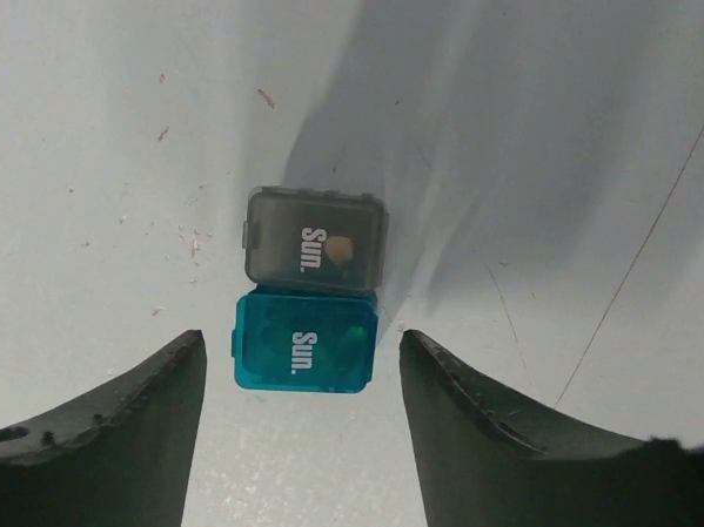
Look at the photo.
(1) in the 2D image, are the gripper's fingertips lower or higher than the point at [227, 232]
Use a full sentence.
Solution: The gripper's fingertips are lower in the 2D image.
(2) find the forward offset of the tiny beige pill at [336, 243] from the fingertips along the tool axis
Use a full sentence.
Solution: The approach-axis offset between the TCP and the tiny beige pill at [336, 243] is 0.6 in.
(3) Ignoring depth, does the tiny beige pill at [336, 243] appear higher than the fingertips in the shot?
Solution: Yes.
